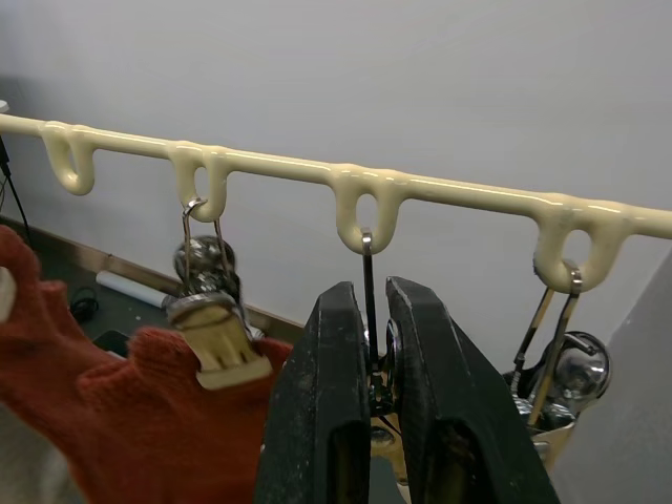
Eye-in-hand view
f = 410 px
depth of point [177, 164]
Approximately 0.121 meters

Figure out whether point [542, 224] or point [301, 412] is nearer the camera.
Point [301, 412]

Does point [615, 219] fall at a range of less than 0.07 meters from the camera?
No

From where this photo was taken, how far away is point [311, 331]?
Approximately 0.078 meters

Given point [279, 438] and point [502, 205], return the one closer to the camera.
Point [279, 438]

